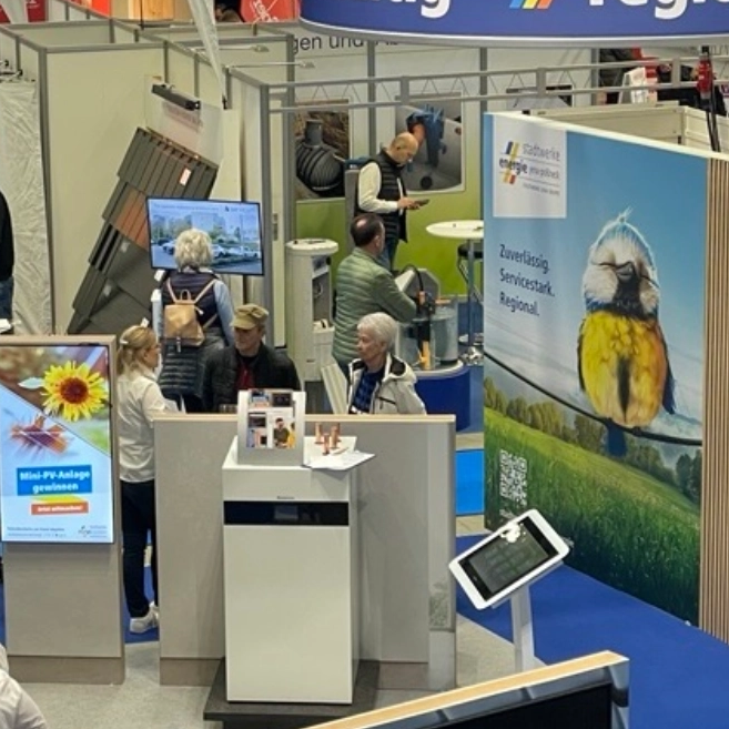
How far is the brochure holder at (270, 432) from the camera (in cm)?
741.4
